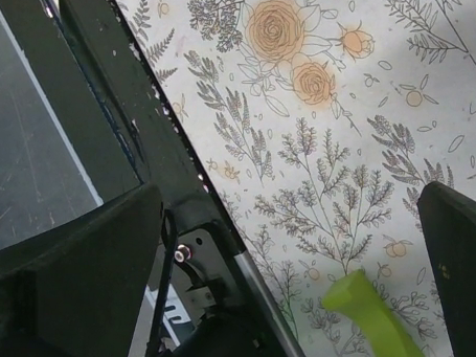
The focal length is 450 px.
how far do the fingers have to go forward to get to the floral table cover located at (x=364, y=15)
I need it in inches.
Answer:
5.6
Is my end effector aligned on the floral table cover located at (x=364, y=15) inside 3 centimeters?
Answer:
No
